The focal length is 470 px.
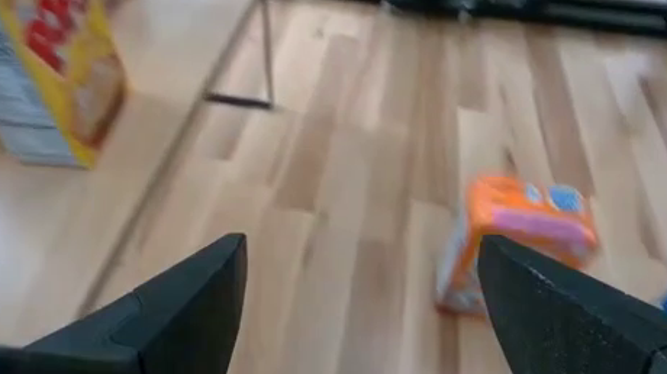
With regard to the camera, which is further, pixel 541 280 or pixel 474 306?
pixel 474 306

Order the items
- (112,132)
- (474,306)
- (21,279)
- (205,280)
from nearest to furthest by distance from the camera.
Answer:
(205,280), (21,279), (112,132), (474,306)

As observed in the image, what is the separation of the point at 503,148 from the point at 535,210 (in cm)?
22.4

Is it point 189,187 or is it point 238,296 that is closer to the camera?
point 238,296

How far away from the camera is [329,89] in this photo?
542 mm

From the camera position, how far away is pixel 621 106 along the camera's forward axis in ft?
1.79

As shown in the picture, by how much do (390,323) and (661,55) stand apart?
0.54 m

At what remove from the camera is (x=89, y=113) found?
252 mm

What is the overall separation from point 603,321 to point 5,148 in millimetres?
304

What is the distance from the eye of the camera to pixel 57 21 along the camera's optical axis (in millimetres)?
220

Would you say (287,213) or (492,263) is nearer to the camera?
(492,263)

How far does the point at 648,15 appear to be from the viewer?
2.132 feet

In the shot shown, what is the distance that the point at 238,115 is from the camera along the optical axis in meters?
0.51

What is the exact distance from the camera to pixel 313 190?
17.56 inches

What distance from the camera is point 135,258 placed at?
1.284 feet

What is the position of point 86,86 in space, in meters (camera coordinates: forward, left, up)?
(0.247, 0.133, 0.054)

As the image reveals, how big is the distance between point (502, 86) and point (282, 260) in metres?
0.35

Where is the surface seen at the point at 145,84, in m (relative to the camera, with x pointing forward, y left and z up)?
(0.306, 0.124, 0.068)

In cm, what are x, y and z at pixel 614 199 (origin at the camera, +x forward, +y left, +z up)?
(45.6, -27.1, -1.2)

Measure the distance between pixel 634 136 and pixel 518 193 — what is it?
31.4 cm

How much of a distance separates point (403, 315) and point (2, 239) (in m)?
0.27

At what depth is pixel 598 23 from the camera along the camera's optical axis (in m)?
0.64

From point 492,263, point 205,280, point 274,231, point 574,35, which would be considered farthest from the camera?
point 574,35
